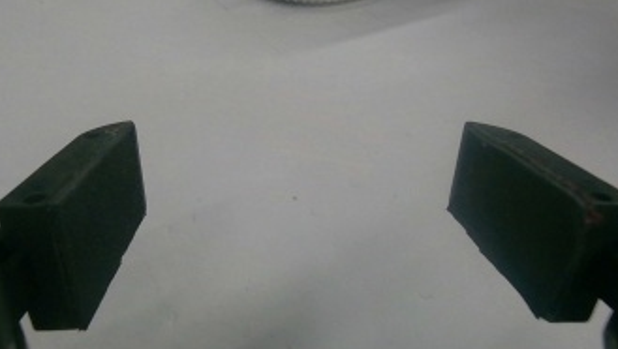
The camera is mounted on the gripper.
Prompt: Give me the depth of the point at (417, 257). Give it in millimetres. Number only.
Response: 158

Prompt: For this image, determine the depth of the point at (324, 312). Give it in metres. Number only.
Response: 0.138

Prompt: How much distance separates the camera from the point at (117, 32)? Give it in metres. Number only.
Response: 0.250

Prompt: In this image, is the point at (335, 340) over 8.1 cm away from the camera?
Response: yes

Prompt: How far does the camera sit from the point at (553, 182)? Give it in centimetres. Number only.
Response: 7.7

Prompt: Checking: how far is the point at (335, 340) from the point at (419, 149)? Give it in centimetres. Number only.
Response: 10.6

